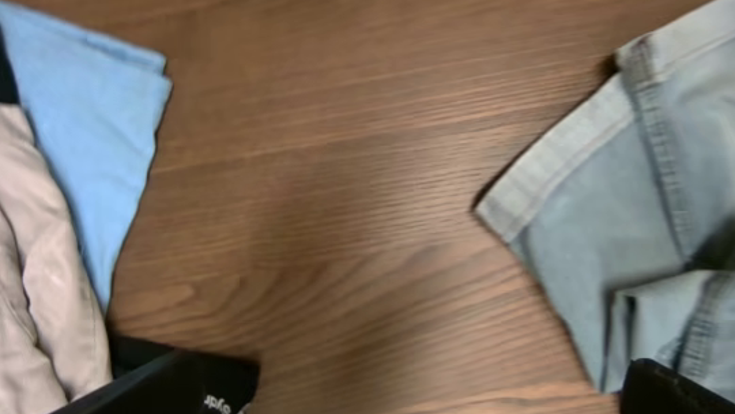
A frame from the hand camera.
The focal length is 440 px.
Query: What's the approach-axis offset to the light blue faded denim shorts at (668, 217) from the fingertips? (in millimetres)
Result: 244 mm.
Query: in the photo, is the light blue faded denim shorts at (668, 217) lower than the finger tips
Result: No.
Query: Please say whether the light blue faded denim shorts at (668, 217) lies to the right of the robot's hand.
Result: Yes.
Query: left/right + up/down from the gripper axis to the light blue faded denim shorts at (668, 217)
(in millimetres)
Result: Right 201 mm, down 81 mm.
